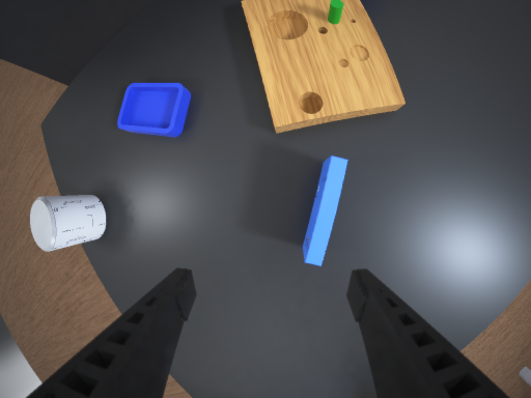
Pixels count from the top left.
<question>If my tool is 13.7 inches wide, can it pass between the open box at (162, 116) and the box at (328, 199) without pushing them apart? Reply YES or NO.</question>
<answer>NO</answer>
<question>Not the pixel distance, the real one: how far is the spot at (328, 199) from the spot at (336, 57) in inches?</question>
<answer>6.8</answer>
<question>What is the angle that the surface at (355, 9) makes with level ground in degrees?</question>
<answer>0</answer>
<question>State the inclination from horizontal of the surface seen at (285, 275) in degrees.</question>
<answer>0</answer>
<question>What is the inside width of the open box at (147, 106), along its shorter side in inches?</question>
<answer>2.2</answer>
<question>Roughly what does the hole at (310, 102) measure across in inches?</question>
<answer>1.1</answer>
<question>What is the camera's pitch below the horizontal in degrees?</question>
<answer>83</answer>
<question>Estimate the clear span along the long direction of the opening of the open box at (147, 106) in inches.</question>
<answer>3.4</answer>
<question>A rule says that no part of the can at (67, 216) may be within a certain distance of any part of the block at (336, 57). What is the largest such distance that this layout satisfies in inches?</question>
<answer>11.2</answer>
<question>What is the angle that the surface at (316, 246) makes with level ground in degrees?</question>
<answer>1</answer>
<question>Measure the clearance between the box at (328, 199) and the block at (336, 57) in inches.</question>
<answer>1.9</answer>
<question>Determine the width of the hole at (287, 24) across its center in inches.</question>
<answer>2.1</answer>
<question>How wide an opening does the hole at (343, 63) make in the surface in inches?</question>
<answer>0.5</answer>
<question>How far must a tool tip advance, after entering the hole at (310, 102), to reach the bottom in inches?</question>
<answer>0.7</answer>
